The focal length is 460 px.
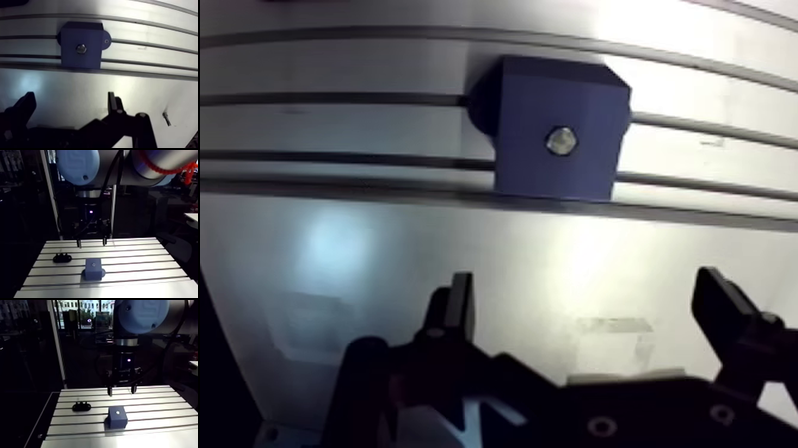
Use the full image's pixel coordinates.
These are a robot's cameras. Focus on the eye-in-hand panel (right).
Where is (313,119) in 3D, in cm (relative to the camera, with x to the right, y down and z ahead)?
(-14.2, -8.0, 32.6)

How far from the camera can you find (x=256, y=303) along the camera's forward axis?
407mm

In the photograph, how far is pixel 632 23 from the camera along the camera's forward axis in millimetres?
288

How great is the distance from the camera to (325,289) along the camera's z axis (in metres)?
0.396

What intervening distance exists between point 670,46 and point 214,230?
414 mm

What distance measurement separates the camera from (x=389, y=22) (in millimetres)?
289

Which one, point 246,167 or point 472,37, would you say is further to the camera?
point 246,167

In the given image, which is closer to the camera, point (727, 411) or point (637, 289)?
point (727, 411)

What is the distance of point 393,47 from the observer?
29.9 cm

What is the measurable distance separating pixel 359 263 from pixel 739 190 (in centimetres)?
33.5

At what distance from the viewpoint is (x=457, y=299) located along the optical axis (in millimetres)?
142

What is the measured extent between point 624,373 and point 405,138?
1.063ft

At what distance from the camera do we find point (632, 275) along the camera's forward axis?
0.388m

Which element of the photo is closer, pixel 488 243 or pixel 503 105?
pixel 503 105

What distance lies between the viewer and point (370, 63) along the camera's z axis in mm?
305

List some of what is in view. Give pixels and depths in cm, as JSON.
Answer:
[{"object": "block", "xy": [552, 143], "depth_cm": 26.0}, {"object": "smooth plate", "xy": [420, 262], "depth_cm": 38.0}]

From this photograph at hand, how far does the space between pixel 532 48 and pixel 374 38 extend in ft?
0.364

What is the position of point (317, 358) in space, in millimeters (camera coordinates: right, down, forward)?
(-192, 142, 444)
